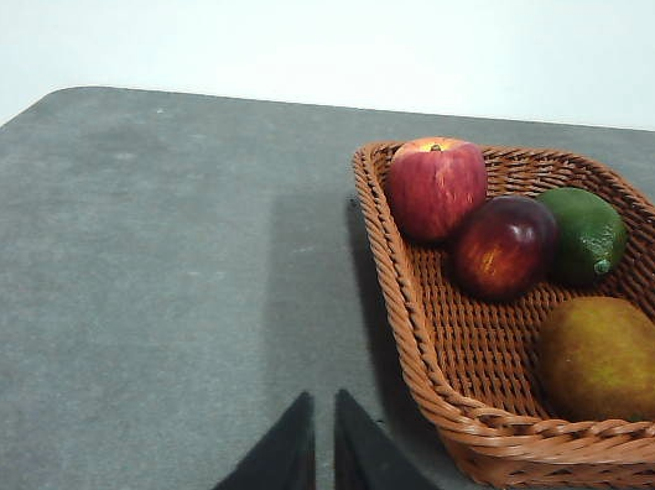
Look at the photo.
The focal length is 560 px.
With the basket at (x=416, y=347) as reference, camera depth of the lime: farther.
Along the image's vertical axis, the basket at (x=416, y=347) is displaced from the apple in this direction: down.
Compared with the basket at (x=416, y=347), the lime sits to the right in the photo.
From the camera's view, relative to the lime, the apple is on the left.
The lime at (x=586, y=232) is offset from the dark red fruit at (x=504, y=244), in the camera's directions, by 5.6 centimeters to the right, 0.9 centimeters up and 2.2 centimeters forward.
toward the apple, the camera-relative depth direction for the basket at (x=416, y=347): farther
